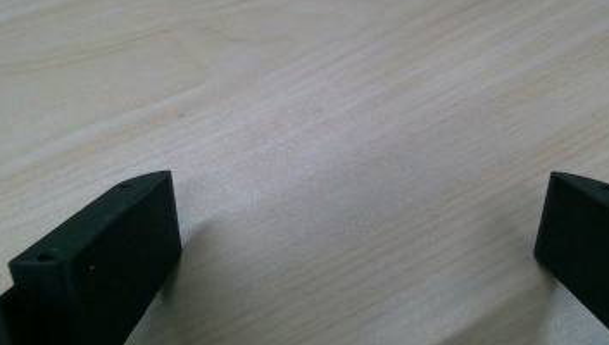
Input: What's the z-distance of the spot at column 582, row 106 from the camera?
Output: About 0.152 metres.
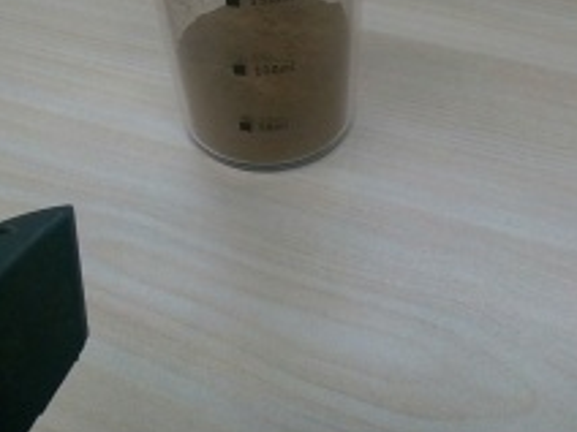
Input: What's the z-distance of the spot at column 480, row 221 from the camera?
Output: About 0.186 metres.
